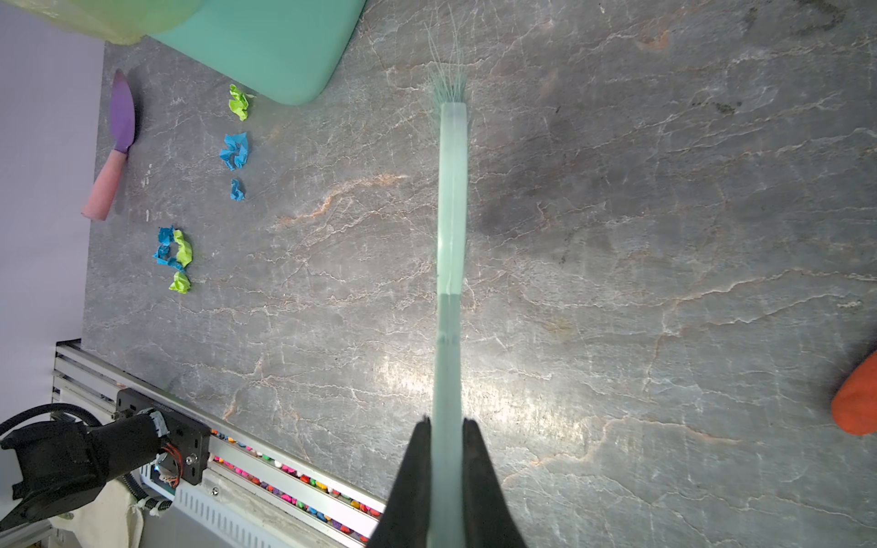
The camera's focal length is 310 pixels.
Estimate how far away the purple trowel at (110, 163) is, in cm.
43.4
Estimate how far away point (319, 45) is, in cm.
29.9
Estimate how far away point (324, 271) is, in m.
0.335
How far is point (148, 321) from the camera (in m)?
0.456
